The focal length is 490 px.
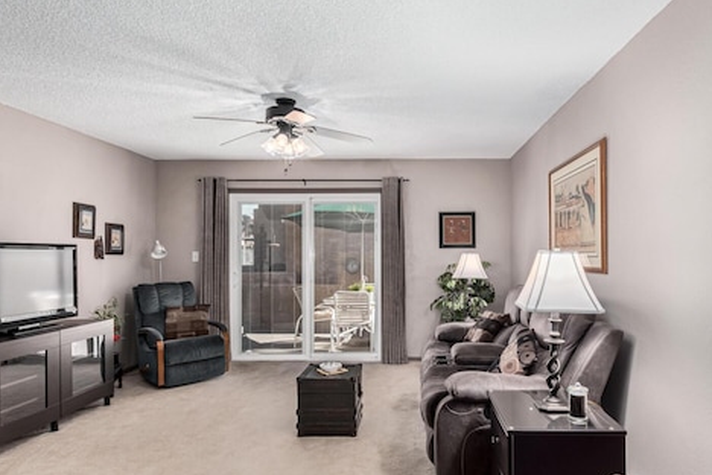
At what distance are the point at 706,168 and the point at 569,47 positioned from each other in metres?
1.20

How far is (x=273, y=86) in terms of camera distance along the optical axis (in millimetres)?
3610

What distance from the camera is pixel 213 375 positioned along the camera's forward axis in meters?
5.50

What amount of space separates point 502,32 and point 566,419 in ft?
6.60

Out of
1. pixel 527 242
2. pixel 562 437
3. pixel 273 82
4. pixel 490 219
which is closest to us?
pixel 562 437

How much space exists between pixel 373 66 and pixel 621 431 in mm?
2496

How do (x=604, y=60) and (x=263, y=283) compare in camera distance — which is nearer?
(x=604, y=60)

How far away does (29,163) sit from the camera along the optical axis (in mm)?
4610

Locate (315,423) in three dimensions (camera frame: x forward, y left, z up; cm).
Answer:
(367, 29, -138)

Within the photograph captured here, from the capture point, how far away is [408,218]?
20.6ft

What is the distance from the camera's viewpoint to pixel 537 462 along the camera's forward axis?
200 centimetres

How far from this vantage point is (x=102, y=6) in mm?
2558

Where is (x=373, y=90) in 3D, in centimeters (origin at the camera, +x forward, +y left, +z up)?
(368, -14, 109)

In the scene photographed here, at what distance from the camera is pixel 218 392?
501 centimetres

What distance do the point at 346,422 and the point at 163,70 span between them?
8.98 ft

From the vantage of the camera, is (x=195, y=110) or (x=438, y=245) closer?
(x=195, y=110)

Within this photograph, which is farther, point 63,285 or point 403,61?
point 63,285

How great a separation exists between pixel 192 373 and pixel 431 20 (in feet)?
14.1

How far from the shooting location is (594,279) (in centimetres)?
324

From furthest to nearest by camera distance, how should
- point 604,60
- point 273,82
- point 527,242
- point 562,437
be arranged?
point 527,242
point 273,82
point 604,60
point 562,437

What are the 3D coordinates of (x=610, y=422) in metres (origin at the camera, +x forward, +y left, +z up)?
(2.06, -1.12, -0.81)

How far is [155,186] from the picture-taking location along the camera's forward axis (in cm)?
666

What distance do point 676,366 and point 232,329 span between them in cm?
529
